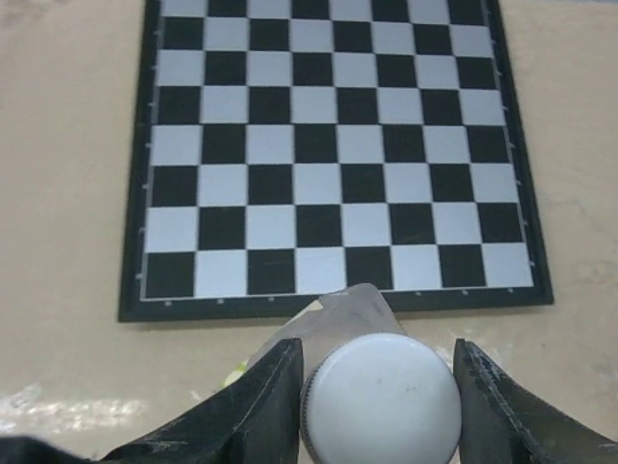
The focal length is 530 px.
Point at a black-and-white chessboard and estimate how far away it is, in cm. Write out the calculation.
Position in the image: (329, 141)
Edges: (134, 145), (523, 145)
Apparent span = 523 - 134 = 389 px
Real span ≈ 30.9 cm
Distance = focal length * real span / apparent span = 530 * 30.9 / 389 = 42.1 cm
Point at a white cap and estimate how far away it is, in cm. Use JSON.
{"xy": [380, 402], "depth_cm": 12.5}
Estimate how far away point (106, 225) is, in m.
0.397
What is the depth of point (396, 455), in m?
0.122
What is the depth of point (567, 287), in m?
0.427
